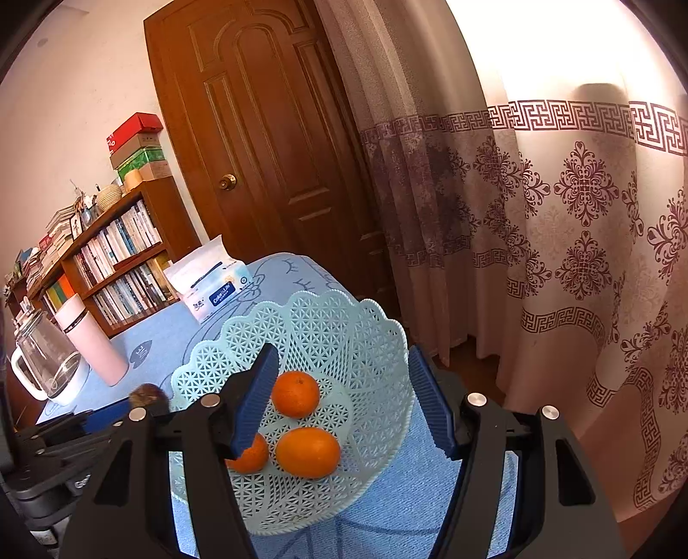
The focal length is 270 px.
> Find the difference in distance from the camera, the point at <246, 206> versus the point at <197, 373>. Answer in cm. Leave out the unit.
85.1
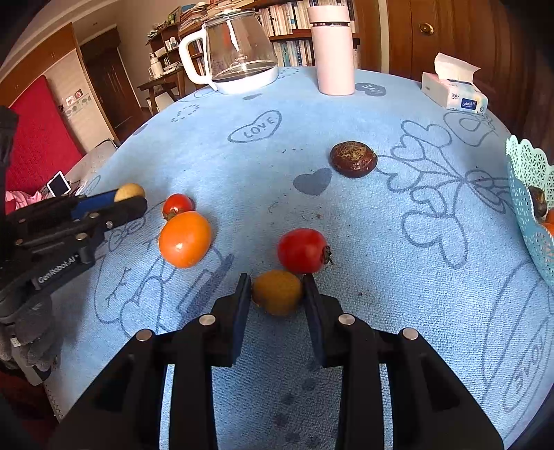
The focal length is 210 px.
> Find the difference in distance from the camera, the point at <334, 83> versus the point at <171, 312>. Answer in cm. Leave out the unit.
15.2
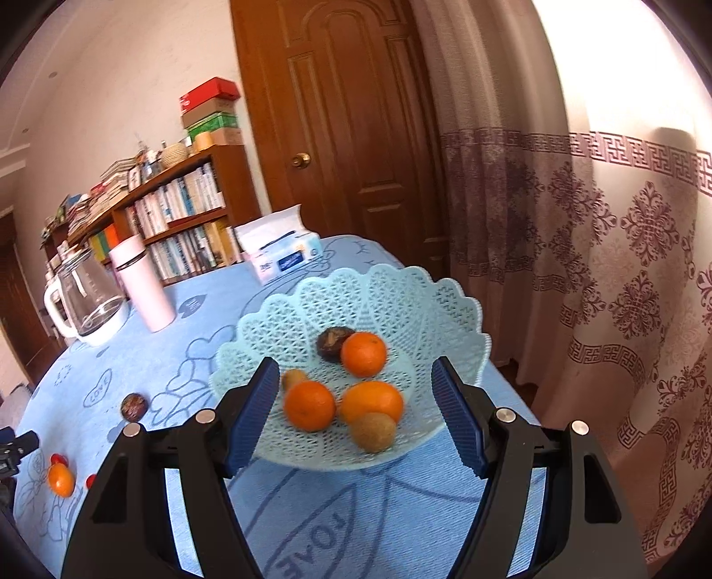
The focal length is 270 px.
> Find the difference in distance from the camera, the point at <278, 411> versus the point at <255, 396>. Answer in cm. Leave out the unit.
11.1
